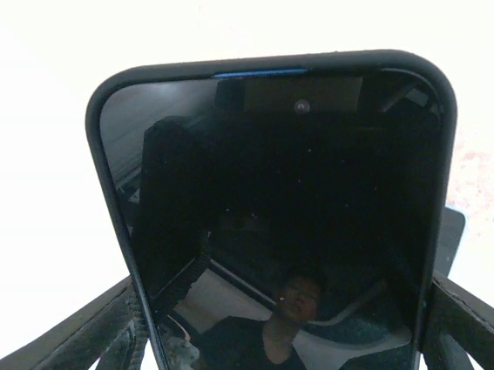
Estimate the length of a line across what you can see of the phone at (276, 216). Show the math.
Actual span ≈ 7.7 cm
Edge pixels: (112, 219), (440, 214)
Apparent span = √((440 - 112)² + (219 - 214)²) = 328 px
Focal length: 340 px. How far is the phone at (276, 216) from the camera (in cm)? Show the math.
Distance from the camera = focal length · actual span / apparent span = 340 · 7.7 / 328 = 8.0 cm
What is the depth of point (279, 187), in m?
0.078
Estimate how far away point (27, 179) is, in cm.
17.9
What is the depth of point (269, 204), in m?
0.079
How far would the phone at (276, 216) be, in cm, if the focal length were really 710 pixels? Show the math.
Distance from the camera = focal length · actual span / apparent span = 710 · 7.7 / 328 = 16.7 cm
